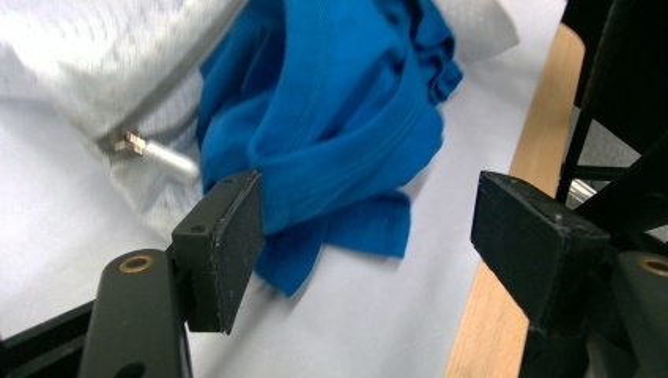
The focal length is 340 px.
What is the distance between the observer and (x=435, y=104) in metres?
0.219

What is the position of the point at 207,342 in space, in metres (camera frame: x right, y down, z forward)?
(-0.048, 0.059, 0.130)

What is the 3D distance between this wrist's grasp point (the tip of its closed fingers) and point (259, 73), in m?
0.066

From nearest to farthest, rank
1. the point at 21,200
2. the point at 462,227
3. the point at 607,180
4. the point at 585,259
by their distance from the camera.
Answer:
1. the point at 585,259
2. the point at 21,200
3. the point at 462,227
4. the point at 607,180

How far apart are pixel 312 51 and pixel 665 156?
34.0 cm

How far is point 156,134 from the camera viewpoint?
126mm

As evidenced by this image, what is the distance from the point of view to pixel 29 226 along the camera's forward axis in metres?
0.130

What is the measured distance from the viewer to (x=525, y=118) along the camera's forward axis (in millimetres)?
250

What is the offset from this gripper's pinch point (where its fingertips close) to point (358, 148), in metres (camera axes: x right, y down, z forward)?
(-0.001, -0.017, 0.014)

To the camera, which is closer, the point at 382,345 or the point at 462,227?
the point at 382,345

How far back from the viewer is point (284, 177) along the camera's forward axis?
106 millimetres

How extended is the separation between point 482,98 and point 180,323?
24.7 cm

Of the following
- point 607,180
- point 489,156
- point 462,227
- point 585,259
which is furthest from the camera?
point 607,180

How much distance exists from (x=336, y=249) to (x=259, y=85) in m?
0.080

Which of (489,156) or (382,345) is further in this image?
(489,156)

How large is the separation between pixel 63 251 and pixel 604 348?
16.6 centimetres

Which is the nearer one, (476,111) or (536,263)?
(536,263)

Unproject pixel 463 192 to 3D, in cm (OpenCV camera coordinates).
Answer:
(7.6, 0.2, 20.1)

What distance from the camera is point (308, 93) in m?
0.119

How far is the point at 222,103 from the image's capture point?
0.459 feet

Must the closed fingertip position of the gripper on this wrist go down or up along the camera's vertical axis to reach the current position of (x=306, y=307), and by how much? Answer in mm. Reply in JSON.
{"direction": "down", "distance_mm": 49}

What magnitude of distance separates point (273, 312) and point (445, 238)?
3.83 inches

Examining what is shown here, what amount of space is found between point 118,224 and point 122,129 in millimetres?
44

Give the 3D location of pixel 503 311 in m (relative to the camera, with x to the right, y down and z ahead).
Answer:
(0.091, 0.065, 0.182)

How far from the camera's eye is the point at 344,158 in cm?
12.4

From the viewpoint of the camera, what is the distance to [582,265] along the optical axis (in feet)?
0.222

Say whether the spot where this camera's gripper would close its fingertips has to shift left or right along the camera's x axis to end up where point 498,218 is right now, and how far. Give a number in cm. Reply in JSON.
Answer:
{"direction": "right", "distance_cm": 3.4}
